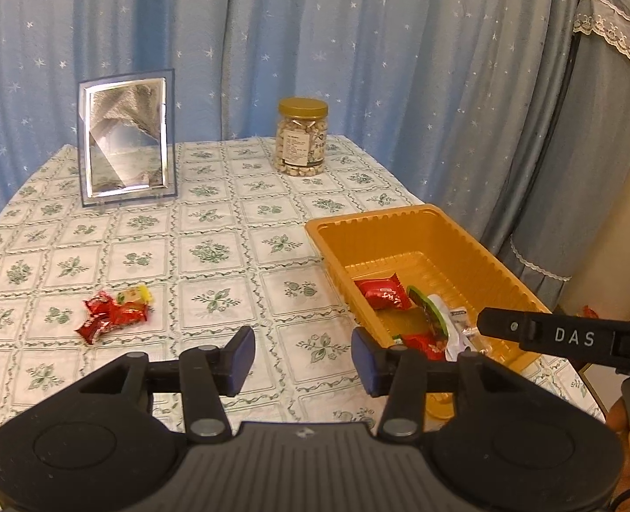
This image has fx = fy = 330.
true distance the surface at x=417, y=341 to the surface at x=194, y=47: 0.726 m
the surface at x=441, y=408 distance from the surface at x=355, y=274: 0.231 m
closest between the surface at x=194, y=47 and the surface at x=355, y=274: the surface at x=355, y=274
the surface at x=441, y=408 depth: 0.219 m
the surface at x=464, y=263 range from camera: 0.411 m
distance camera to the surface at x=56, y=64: 0.499 m
